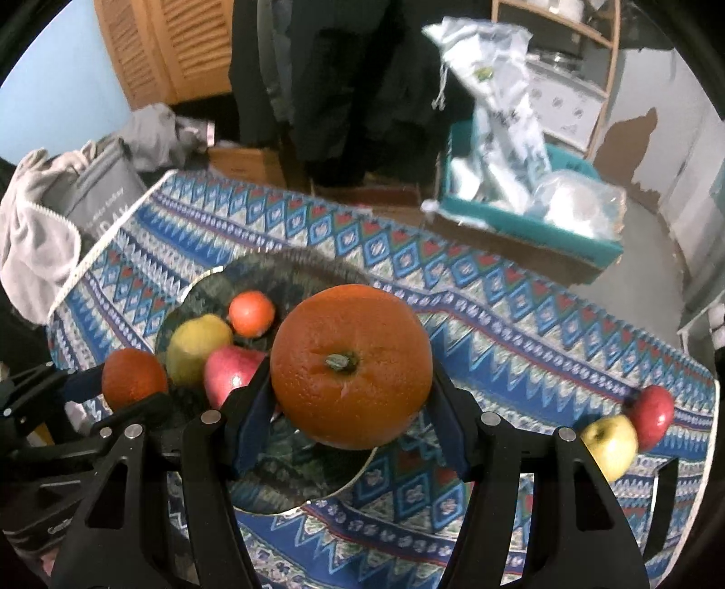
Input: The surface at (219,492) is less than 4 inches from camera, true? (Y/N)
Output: Y.
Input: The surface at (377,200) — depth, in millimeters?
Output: That's 688 millimeters.
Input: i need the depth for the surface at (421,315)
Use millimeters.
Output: Estimated at 257 millimeters.
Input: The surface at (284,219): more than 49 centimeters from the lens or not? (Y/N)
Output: N.
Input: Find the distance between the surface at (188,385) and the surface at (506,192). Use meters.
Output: ~0.503 meters
